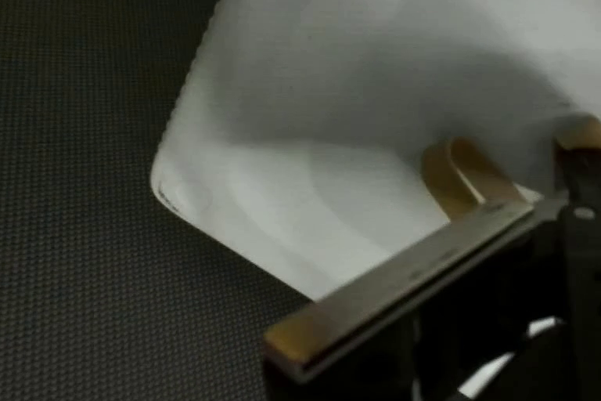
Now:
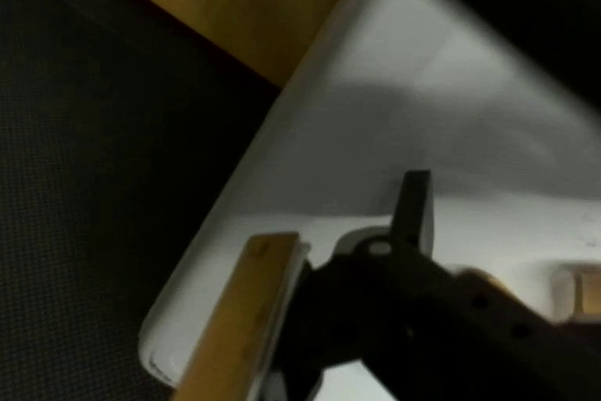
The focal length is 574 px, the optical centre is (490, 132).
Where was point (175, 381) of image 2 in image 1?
[182, 211]
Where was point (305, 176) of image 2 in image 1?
[274, 6]
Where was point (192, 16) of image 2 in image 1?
out of view
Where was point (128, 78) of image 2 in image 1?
out of view
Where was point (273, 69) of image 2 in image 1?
out of view
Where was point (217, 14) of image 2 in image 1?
out of view
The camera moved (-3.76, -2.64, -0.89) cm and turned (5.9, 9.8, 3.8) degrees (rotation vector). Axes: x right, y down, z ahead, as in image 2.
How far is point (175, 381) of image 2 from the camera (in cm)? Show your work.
Match in image 1: (182, 211)
Lens distortion: small
Without the rotation = (182, 211) rotated by (-5.9, -9.8, -3.8) degrees = (41, 313)
Parallax in x = 41 - 175 = -134 px
Pixels from centre = 41 - 490 = -449 px
Depth = (focal length · move right - pixels from centre · move ahead) / parallax = (574 · (-3.76) - (-449) · (-0.89)) / (-134) = (-2158.24 - 399.61) / (-134) = -2557.85 / (-134) = 19.1 cm
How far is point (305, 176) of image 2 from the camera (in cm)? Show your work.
Match in image 1: (274, 6)
Lens distortion: small
Without the rotation = (274, 6) rotated by (-5.9, -9.8, -3.8) degrees = (151, 78)
Parallax in x = 151 - 305 = -154 px
Pixels from centre = 151 - 490 = -339 px
Depth = (focal length · move right - pixels from centre · move ahead) / parallax = (574 · (-3.76) - (-339) · (-0.89)) / (-154) = (-2158.24 - 301.71) / (-154) = -2459.95 / (-154) = 16.0 cm
